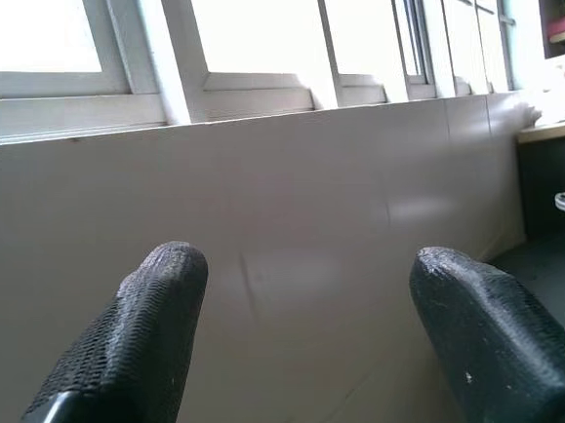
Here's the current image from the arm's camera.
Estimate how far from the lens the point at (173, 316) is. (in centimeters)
7.5 centimetres
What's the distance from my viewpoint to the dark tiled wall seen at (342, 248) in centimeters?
34.9 centimetres
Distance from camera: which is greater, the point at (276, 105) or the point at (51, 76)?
The point at (276, 105)
